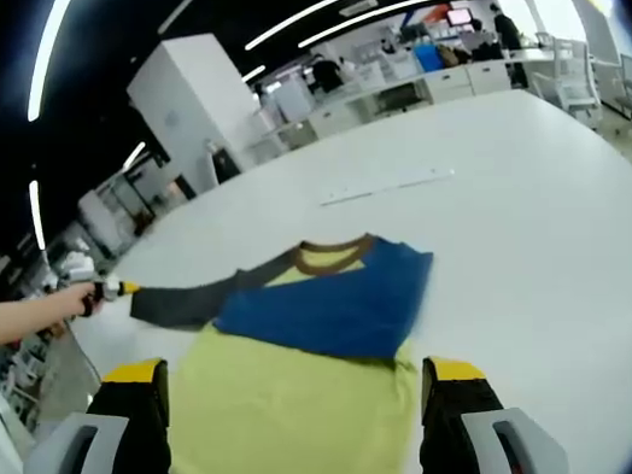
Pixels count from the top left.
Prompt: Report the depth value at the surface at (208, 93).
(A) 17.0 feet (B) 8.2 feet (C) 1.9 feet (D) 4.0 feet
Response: (B) 8.2 feet

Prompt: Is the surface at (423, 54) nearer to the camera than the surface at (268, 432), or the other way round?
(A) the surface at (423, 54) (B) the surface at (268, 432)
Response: (B) the surface at (268, 432)

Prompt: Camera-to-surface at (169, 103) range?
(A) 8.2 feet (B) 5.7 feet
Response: (A) 8.2 feet

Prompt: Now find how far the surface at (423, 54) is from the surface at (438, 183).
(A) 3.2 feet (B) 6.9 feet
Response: (B) 6.9 feet

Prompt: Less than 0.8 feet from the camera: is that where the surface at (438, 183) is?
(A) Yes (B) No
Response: (B) No

